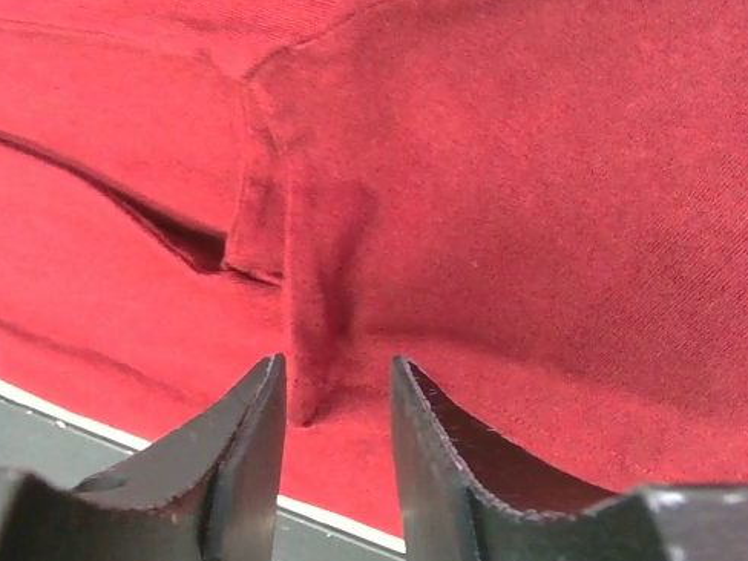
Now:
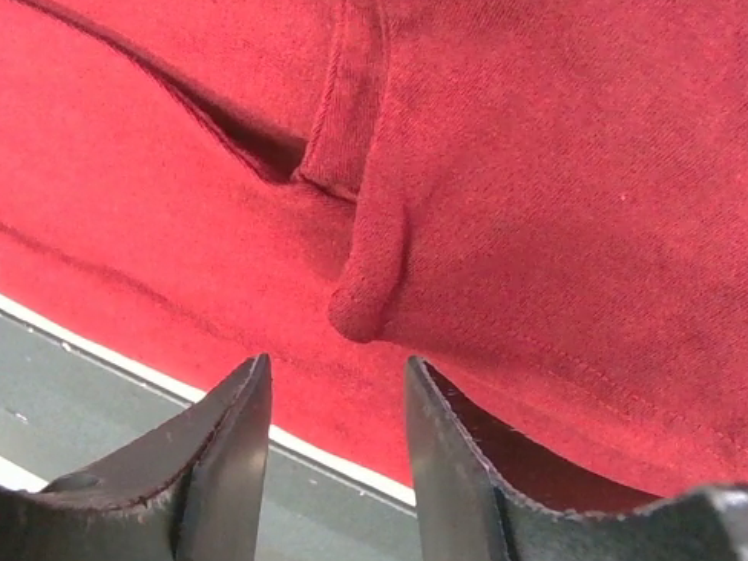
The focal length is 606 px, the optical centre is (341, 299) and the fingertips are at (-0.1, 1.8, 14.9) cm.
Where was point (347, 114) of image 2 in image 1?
[257, 213]
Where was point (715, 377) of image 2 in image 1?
[592, 404]
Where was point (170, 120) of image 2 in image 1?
[123, 226]
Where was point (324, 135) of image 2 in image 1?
[239, 232]
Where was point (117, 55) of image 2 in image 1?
[76, 179]
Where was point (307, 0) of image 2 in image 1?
[220, 126]
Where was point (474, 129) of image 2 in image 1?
[363, 216]
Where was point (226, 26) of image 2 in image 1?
[160, 150]
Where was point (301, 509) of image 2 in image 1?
[280, 556]
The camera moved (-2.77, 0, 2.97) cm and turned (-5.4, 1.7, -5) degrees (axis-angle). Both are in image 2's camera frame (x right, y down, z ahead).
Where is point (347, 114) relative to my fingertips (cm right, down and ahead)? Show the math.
Match in image 1: (257, 213)
Lens distortion: small
With the camera's turn undone = (257, 213) rotated by (5.4, -1.7, 5) degrees = (247, 145)
Shift in x = 247 - 347 = -100 px
Pixels from centre = 247 - 341 = -94 px
Depth = (focal length * move right - pixels from centre * move ahead) / shift = (606 * (-2.77) - (-94) * 2.97) / (-100) = (-1678.62 - (-279.18)) / (-100) = -1399.44 / (-100) = 14.0 cm
Right of the camera = (x - centre x) * depth / focal length = (347 - 341) * 14.0 / 606 = 0.1 cm
Down from the camera = (y - centre y) * depth / focal length = (114 - 299) * 14.0 / 606 = -4.3 cm
From the fingertips = (right, down, depth) - fingertips = (0.1, -4.3, 14.0) - (-0.1, 1.8, 14.9) = (0.2, -6.1, -0.9) cm
Would closing now pinch that exact spot? no
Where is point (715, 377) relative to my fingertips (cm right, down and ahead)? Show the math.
Match in image 1: (592, 404)
Lens distortion: small
With the camera's turn undone = (592, 404) rotated by (5.4, -1.7, 5) degrees = (561, 365)
Shift in x = 561 - 715 = -154 px
Pixels from centre = 561 - 341 = 220 px
Depth = (focal length * move right - pixels from centre * move ahead) / shift = (606 * (-2.77) - 220 * 2.97) / (-154) = (-1678.62 - 653.4) / (-154) = -2332.02 / (-154) = 15.1 cm
Right of the camera = (x - centre x) * depth / focal length = (715 - 341) * 15.1 / 606 = 9.3 cm
Down from the camera = (y - centre y) * depth / focal length = (377 - 299) * 15.1 / 606 = 1.9 cm
From the fingertips = (right, down, depth) - fingertips = (9.3, 1.9, 15.1) - (-0.1, 1.8, 14.9) = (9.4, 0.1, 0.2) cm
Would closing now pinch that exact spot? no
